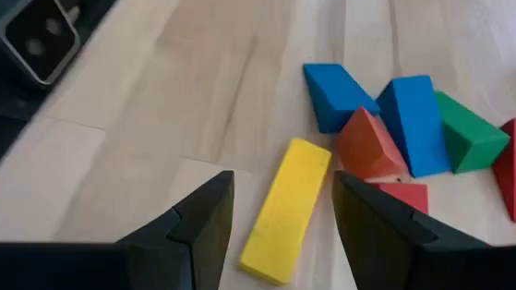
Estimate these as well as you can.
<question>With y measured upward from the image's bottom edge, is the y of the green block near 477,141 less than the y of the blue block near 338,95?</question>
<answer>yes</answer>
<question>After a horizontal flip of the picture, would the green block near 477,141 sit further to the right or left than the blue block near 338,95?</question>
<answer>left</answer>
<question>Mirror this picture across its horizontal midline: is the blue block near 338,95 now right or left of centre?</question>
<answer>right</answer>
<question>Should the gripper head left in the camera's view if it wants to get sideways closer to the green block near 477,141?</question>
<answer>no</answer>
